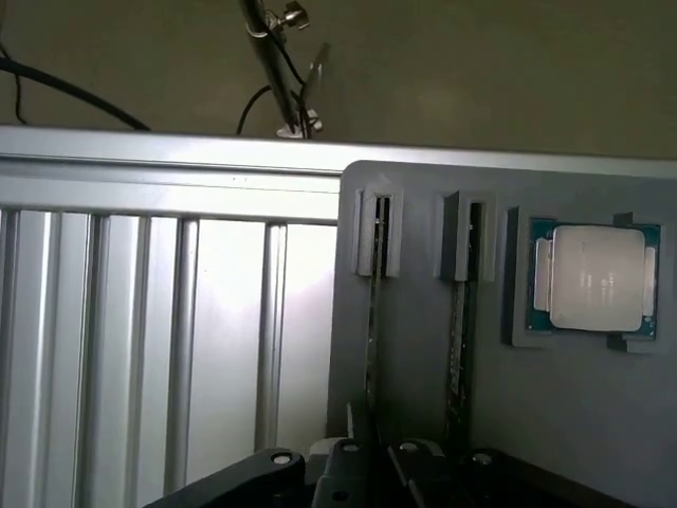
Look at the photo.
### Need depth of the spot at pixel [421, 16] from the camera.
1.061 m.

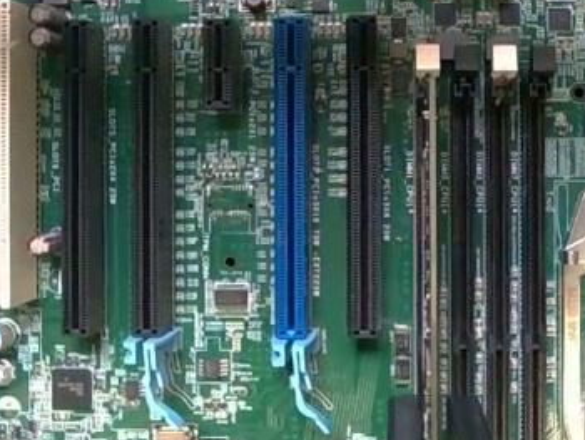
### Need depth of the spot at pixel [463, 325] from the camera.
0.188 m.

